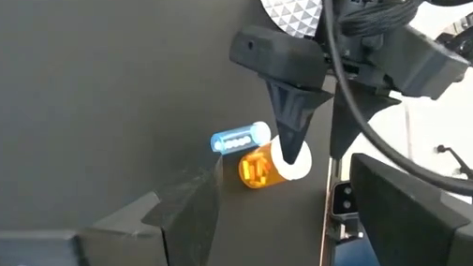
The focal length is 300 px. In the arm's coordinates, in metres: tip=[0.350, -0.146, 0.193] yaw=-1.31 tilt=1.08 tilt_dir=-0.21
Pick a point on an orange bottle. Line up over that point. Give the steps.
Orange bottle: at (264, 169)
Spot straight below the gripper: (117, 234)
Error right in the picture ≈ 0.108 m
Error up in the picture ≈ 0.065 m
Picture right, in the arm's axes = (cos(yaw), sin(yaw)) = (cos(-1.31), sin(-1.31)) = (0.258, -0.966)
Picture up, in the arm's axes = (-sin(yaw), cos(yaw)) = (0.966, 0.258)
Move = error right · picture right + error up · picture up = 0.108 · (0.258, -0.966) + 0.065 · (0.966, 0.258) = (0.091, -0.088) m
Goal = tip + move = (0.350, -0.146) + (0.091, -0.088) = (0.441, -0.234) m
Length of the move = √(0.091² + (-0.088)²) = 0.127 m
Lined up before moving (within 0.02 m)? 0.127 ≥ 0.02, so no
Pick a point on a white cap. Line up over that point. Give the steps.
White cap: at (293, 171)
Spot straight below the gripper: (117, 234)
Error right in the picture ≈ 0.119 m
Error up in the picture ≈ 0.058 m
Picture right, in the arm's axes = (cos(yaw), sin(yaw)) = (cos(-1.31), sin(-1.31)) = (0.258, -0.966)
Picture up, in the arm's axes = (-sin(yaw), cos(yaw)) = (0.966, 0.258)
Move = error right · picture right + error up · picture up = 0.119 · (0.258, -0.966) + 0.058 · (0.966, 0.258) = (0.087, -0.100) m
Goal = tip + move = (0.350, -0.146) + (0.087, -0.100) = (0.437, -0.246) m
Length of the move = √(0.087² + (-0.100)²) = 0.133 m
Lined up before moving (within 0.02 m)? 0.133 ≥ 0.02, so no
